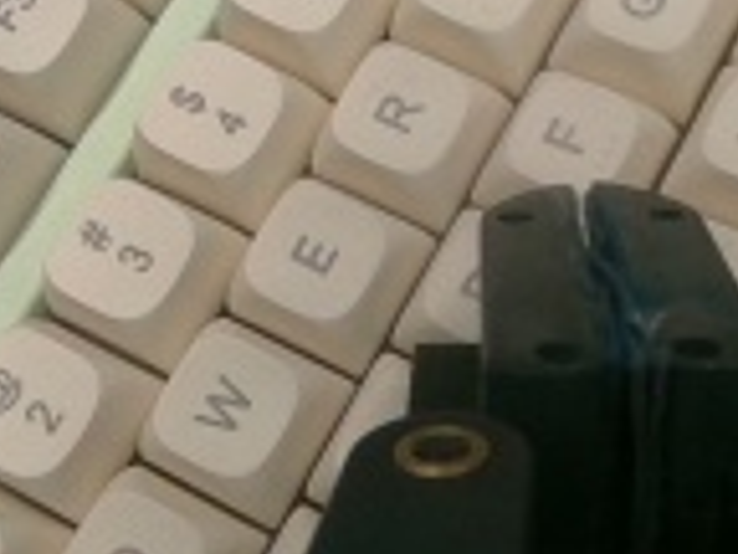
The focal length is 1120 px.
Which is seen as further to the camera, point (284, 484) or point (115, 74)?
point (115, 74)

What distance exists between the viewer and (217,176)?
127mm

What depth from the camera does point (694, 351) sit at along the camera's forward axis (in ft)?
0.271

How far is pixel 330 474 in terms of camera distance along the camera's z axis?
4.57 inches

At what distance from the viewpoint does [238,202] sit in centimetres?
12.8

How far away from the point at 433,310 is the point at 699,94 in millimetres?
39

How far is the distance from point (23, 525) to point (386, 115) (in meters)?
0.058

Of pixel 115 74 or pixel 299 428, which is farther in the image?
pixel 115 74

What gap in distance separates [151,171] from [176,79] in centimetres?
1.1

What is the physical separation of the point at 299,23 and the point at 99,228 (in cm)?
3.2

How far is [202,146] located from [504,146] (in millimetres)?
33

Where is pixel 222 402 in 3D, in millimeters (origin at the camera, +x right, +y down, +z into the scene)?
(-15, 13, 119)

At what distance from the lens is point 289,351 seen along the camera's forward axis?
122mm

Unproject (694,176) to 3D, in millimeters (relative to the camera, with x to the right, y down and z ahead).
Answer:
(35, -11, 116)

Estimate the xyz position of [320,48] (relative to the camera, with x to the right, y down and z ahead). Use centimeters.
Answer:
(-0.5, -2.6, 13.0)

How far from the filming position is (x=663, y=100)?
12.1 cm

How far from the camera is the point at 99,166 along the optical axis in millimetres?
137

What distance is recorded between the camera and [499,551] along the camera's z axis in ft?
0.217

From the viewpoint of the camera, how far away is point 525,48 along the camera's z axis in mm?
127
